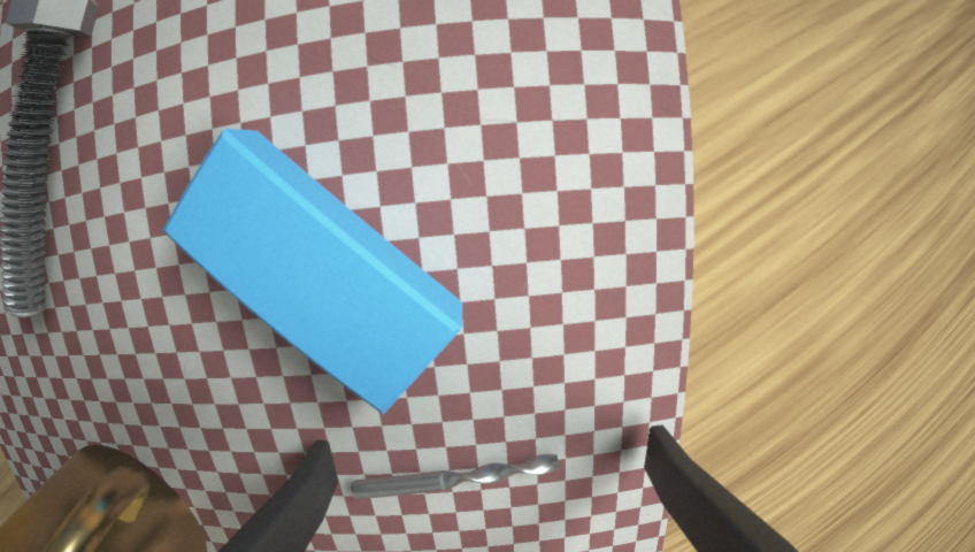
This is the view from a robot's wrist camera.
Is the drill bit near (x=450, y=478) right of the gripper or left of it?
The drill bit near (x=450, y=478)? left.
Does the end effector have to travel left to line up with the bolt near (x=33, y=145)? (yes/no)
yes
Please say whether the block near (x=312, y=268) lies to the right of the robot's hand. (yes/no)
no
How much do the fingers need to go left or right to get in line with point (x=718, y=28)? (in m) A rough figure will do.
Probably 0.06 m to the right.
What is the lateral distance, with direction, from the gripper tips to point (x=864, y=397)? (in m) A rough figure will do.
Roughly 0.14 m to the right for point (x=864, y=397).
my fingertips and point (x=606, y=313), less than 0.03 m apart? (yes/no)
no
